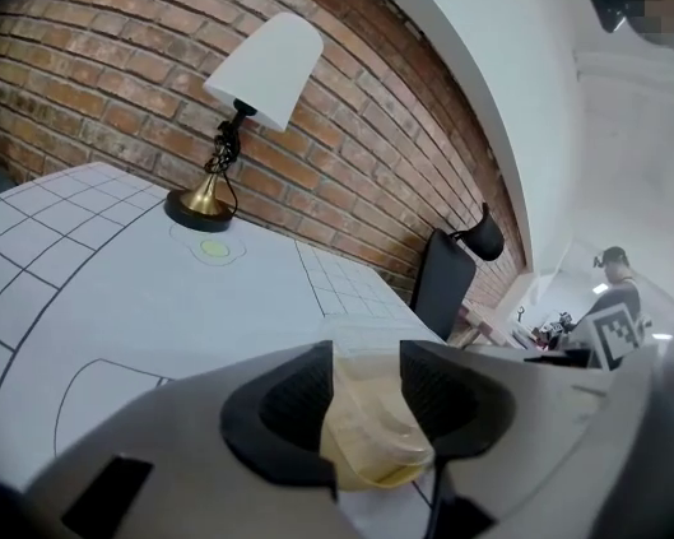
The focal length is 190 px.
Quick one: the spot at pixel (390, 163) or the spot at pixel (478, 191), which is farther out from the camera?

The spot at pixel (478, 191) is deeper.

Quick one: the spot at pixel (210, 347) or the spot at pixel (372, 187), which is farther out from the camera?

The spot at pixel (372, 187) is deeper.

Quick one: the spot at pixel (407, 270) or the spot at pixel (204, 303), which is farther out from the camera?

The spot at pixel (407, 270) is deeper.

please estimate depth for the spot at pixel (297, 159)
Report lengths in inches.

The spot at pixel (297, 159) sits about 16.6 inches away.

